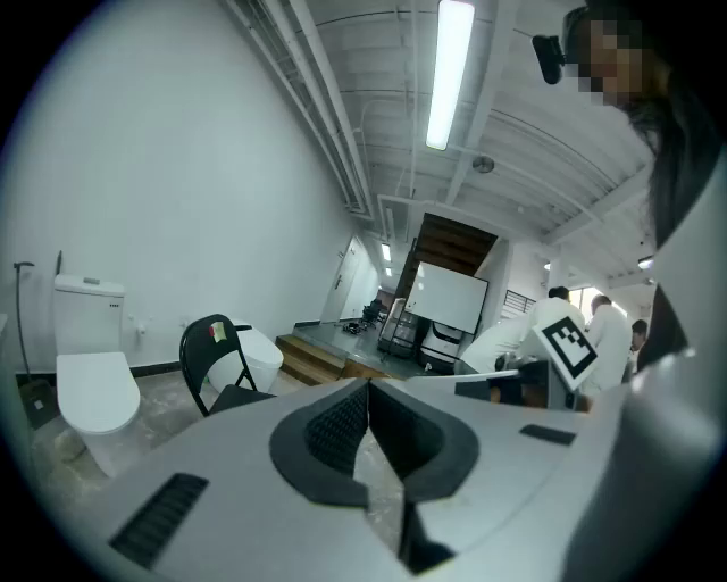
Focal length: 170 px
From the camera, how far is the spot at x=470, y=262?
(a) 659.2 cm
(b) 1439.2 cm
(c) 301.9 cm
c

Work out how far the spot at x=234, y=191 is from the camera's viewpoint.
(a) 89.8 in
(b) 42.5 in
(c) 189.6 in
b

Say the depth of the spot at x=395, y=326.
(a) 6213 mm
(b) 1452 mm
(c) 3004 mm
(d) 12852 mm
c

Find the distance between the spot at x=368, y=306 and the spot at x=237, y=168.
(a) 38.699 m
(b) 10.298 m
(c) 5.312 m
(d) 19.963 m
c

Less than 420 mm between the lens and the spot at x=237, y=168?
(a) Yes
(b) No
b

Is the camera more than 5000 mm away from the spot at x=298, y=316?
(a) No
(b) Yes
a

